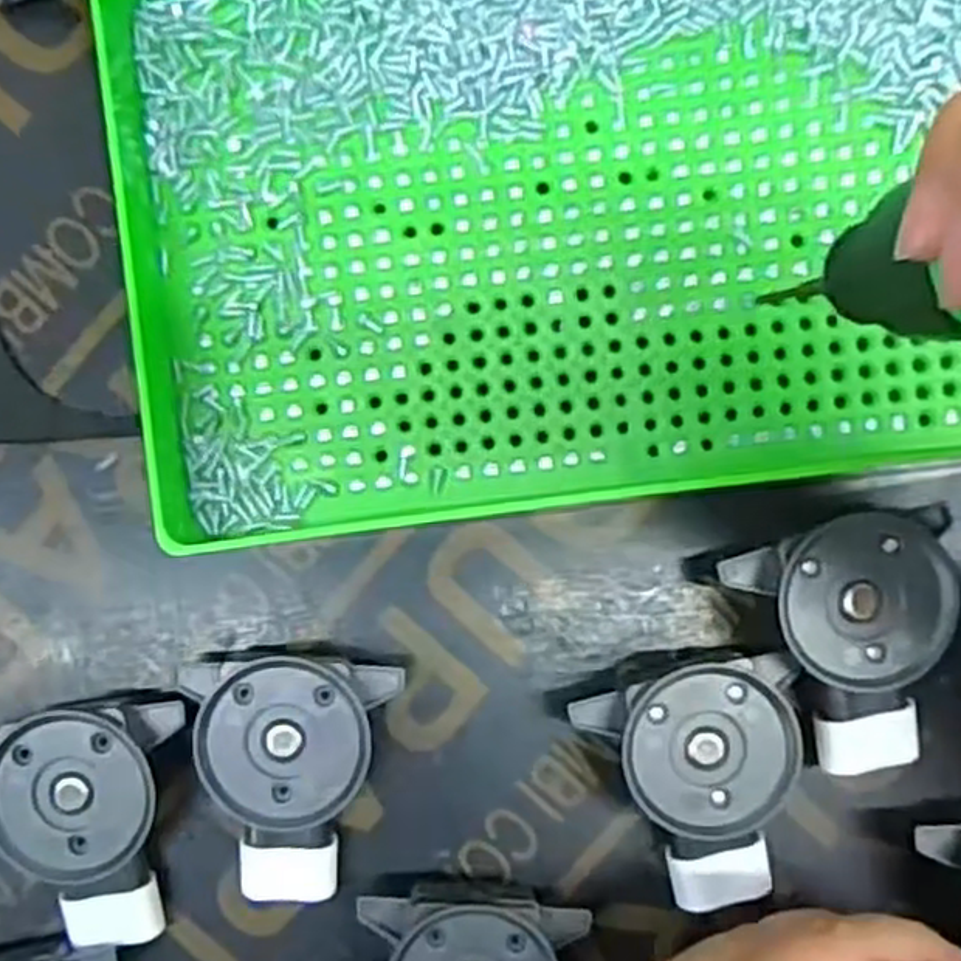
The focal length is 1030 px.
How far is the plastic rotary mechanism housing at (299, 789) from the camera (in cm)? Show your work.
Edges: (293, 655), (294, 905)
Physical size: about 6.6 cm
Size in the image = sqrt((294 - 293)^2 + (905 - 655)^2) = 250 px
Distance from the camera = focal length * physical size / size in the image = 1030 * 6.6 / 250 = 27.2 cm
